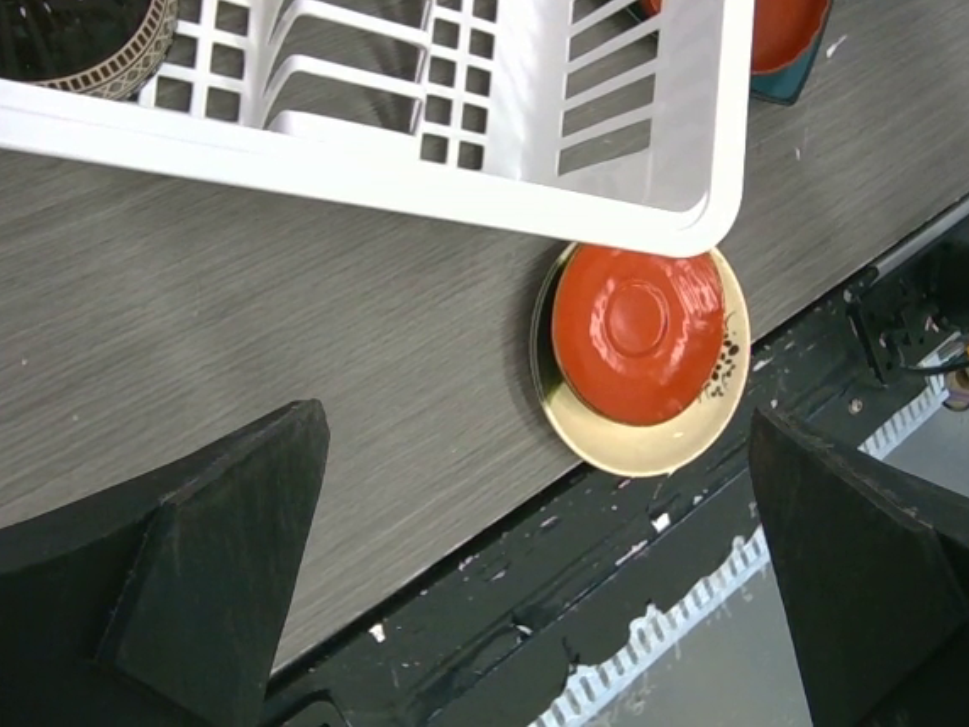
Which image direction, right or left, takes a centred tool away from the cream saucer at 634,451? -> left
Where would you grab the cream saucer at 634,451, its left or right side, to pull it out toward the nearest side edge of the image? -> right
If I poke the red saucer at 639,321 on its right side, will it slide toward the centre of the photo? -> yes
